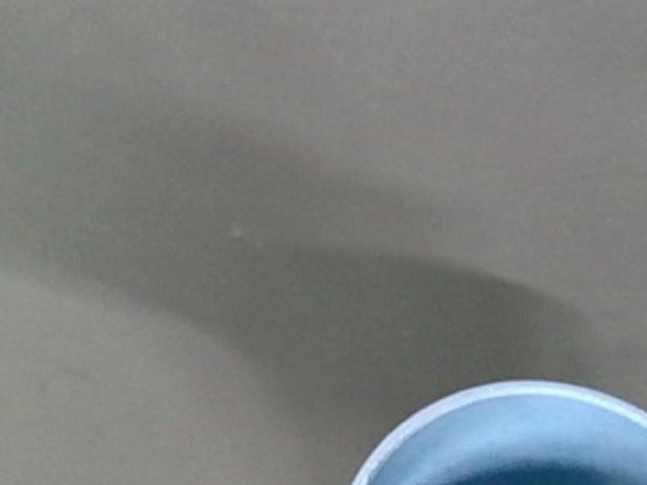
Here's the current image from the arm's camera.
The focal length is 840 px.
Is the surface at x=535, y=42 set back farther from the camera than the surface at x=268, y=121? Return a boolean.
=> False
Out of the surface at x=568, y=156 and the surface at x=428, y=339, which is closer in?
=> The surface at x=568, y=156.
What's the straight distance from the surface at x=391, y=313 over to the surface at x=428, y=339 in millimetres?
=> 12 mm.
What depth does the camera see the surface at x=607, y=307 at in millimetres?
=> 187 mm.
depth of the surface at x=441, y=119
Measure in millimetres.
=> 174 mm.
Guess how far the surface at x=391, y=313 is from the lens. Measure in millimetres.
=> 207 mm.
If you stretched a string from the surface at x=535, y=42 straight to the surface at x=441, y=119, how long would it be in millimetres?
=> 26 mm.
